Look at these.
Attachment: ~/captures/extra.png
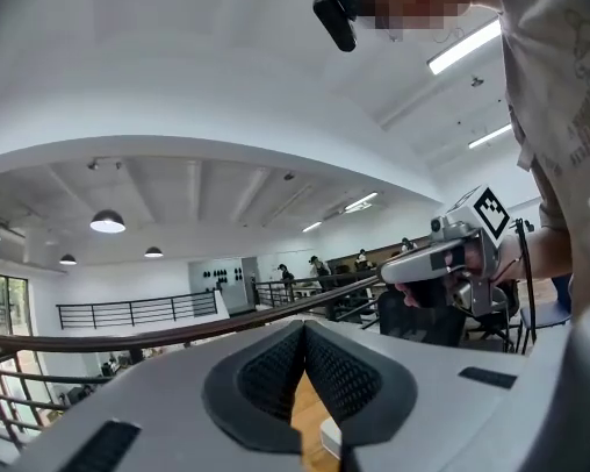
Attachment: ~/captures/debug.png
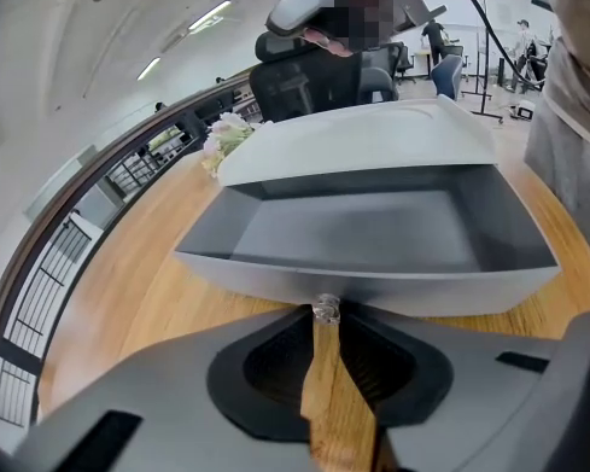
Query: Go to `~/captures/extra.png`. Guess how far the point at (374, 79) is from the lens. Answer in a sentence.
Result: It's roughly 207 cm from the lens.
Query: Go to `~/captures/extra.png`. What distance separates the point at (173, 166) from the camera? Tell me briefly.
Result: Maybe 325 cm.
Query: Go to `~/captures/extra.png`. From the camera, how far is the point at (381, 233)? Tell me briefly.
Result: Depth: 572 cm.
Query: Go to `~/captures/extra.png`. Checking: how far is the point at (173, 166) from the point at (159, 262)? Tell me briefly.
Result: About 387 cm apart.
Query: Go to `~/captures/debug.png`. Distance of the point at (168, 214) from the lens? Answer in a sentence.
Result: It's roughly 36 cm from the lens.
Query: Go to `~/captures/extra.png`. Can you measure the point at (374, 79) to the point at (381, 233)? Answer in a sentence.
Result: I'd say 472 cm.
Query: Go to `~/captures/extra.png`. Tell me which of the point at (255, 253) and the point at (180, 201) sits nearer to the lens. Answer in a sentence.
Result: The point at (180, 201) is the nearer one.
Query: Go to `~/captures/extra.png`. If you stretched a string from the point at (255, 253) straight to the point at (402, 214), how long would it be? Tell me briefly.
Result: Close to 557 cm.
